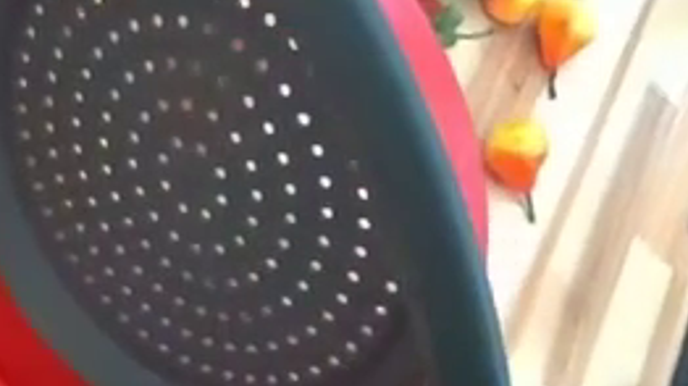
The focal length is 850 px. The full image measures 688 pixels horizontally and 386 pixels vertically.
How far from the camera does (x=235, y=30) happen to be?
132 millimetres

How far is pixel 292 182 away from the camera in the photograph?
13.6cm

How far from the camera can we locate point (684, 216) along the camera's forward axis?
479 mm

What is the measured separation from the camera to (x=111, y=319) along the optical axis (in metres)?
0.16

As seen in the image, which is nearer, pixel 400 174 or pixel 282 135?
pixel 400 174

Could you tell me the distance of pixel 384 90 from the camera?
0.239 ft

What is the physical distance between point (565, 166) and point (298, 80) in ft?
1.11

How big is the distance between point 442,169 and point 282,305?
0.245ft

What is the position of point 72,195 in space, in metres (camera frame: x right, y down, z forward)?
(-0.049, 0.001, 0.158)

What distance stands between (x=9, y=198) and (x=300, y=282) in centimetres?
6.3

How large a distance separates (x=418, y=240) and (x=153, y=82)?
0.08 metres

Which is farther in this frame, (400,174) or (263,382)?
(263,382)

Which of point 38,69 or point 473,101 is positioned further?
point 473,101

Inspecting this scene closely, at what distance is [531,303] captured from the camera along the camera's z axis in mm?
403

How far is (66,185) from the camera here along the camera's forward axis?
158 millimetres

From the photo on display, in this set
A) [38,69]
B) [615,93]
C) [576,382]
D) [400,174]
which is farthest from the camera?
[615,93]

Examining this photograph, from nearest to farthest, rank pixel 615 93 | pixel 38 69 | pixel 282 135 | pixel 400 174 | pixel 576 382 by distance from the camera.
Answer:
pixel 400 174 < pixel 282 135 < pixel 38 69 < pixel 576 382 < pixel 615 93

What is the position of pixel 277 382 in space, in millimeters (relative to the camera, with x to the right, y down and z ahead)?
(-12, 33, 148)

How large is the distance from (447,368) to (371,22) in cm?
3.1

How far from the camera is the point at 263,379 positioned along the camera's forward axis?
0.15 meters

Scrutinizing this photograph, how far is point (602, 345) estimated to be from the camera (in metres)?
0.42

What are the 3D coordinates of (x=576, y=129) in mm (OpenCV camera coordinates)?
(125, -33, 457)
